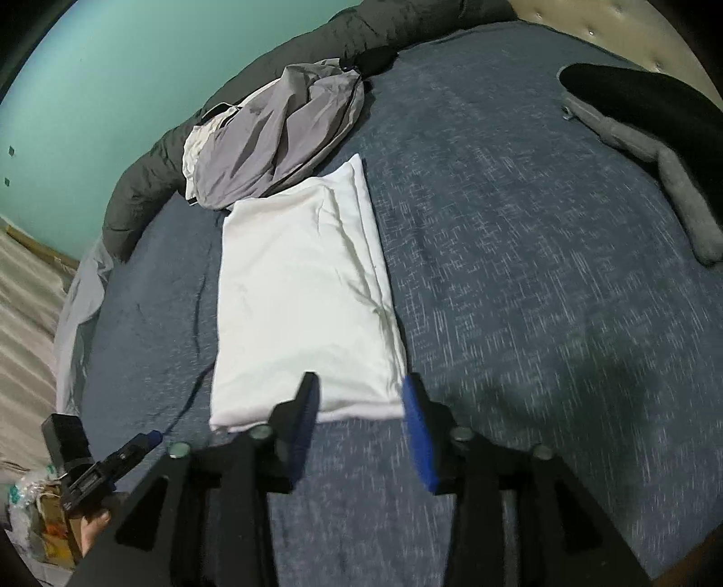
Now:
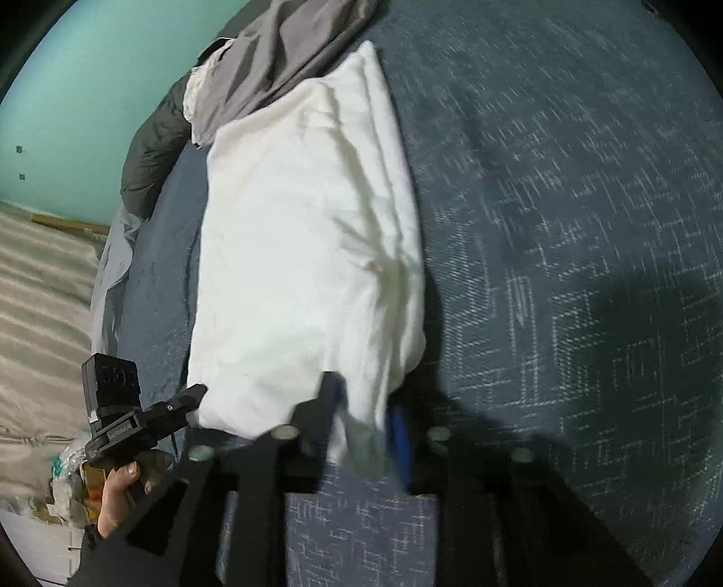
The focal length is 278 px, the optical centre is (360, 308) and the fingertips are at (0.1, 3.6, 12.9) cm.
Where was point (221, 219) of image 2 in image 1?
[240, 277]
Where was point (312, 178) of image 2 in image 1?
[325, 259]
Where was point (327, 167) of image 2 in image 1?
[335, 253]
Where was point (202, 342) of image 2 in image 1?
[228, 366]
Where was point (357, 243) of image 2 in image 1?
[364, 298]
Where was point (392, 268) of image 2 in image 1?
[382, 313]
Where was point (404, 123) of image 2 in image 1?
[380, 227]
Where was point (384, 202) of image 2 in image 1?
[371, 277]
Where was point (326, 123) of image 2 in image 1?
[331, 221]
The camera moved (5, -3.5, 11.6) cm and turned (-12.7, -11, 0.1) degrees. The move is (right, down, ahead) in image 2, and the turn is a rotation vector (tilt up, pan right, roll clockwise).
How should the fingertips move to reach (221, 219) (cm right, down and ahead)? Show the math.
In image 1: (240, 277)
Lens distortion: too large to triangulate
Depth ≈ 27.8 cm
Right of the camera ≈ -16.0 cm
Down from the camera ≈ -10.3 cm
From the fingertips = (right, down, depth) - fingertips = (-16.0, -10.3, 27.8) - (0.1, 3.6, 12.9) = (-16.1, -13.9, 14.9) cm
If I closed now, would that point be between the fingertips? no
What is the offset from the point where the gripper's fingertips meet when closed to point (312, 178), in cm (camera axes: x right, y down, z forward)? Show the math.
In image 1: (325, 259)
Lens distortion: small
With the camera's turn undone = (325, 259) rotated by (12.7, 11, -0.1) degrees = (378, 192)
Shift in x = 378 - 312 = 66 px
Pixels from centre = 378 - 360 = 18 px
Depth = (focal length · move right - pixels from centre · move ahead) / shift = (278 · 5 - 18 · 11.6) / 66 = (1390 - 208.8) / 66 = 1181.2 / 66 = 17.9 cm
Right of the camera ≈ -3.4 cm
Down from the camera ≈ -9.2 cm
From the fingertips = (right, down, depth) - fingertips = (-3.4, -9.2, 17.9) - (0.1, 3.6, 12.9) = (-3.5, -12.8, 5.0) cm
If I closed now, would that point be between the fingertips? no
